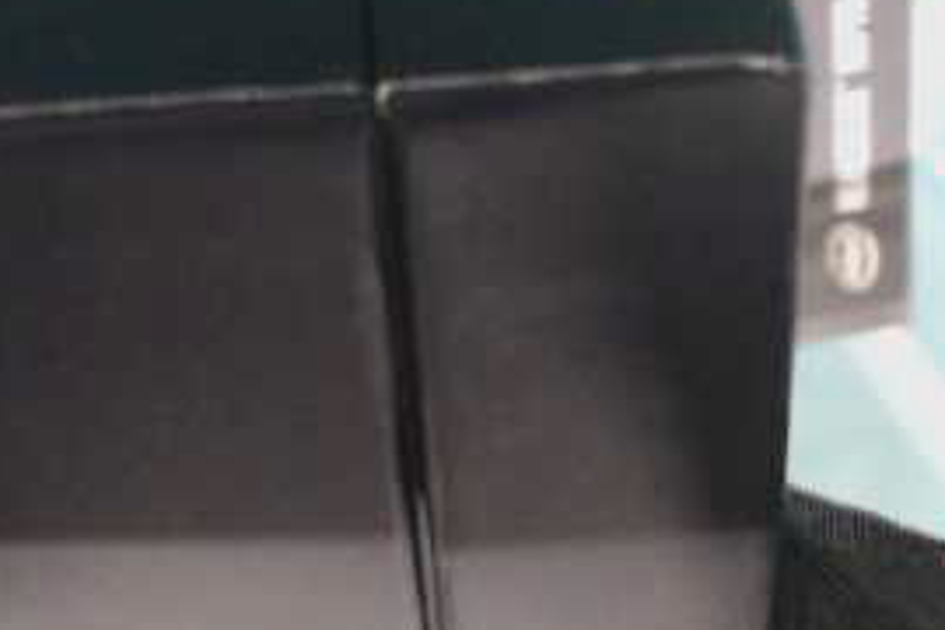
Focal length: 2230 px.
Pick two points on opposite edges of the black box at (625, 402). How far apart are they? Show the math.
Real size ≈ 2.1 cm
Endpoints: (421, 417), (785, 392)
Size in the image = sqrt((785 - 421)^2 + (417 - 392)^2) = 365 px
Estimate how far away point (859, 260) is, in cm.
35.6
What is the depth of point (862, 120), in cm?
34.4
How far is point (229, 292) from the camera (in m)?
0.123
